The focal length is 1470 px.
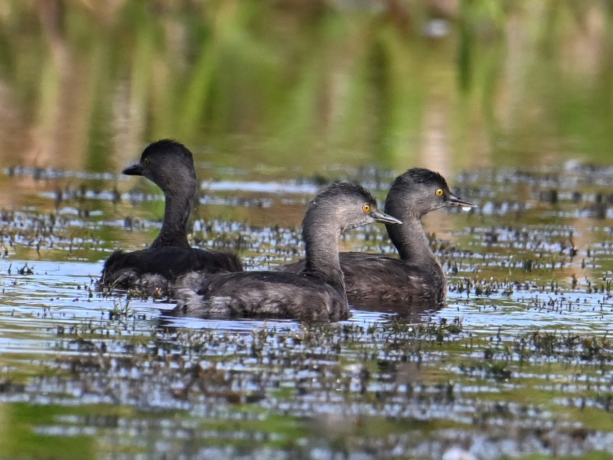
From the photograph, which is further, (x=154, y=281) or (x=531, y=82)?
(x=531, y=82)

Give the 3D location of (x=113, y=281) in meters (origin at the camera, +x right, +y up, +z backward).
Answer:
(-1.63, -0.43, -12.42)

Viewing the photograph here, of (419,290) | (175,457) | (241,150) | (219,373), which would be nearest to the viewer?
(175,457)

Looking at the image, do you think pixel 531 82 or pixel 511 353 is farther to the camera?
pixel 531 82

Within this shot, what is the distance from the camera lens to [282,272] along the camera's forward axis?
11.9m

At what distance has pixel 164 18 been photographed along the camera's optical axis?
150ft

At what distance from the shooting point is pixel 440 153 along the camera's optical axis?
23312 mm

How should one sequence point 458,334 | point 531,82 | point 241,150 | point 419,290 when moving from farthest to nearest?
point 531,82
point 241,150
point 419,290
point 458,334

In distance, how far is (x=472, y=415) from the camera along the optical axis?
8383mm

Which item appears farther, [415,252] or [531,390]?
[415,252]

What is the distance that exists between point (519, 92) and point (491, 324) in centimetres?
2351

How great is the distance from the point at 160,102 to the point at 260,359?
19.4 meters

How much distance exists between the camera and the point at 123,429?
7.69 meters

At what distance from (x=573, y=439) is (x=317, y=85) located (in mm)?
24074

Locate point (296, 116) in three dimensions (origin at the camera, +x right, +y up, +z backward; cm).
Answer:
(-21, 224, -2897)

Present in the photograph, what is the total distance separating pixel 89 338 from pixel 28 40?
1183 inches

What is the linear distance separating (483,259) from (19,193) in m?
6.05

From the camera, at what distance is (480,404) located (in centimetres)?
864

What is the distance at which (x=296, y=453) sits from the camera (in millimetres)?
7395

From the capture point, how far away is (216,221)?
16609 mm

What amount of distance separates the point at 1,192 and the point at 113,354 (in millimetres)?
8913

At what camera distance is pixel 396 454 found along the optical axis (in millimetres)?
7477

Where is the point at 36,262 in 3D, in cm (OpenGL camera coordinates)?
(-247, -29, -1348)
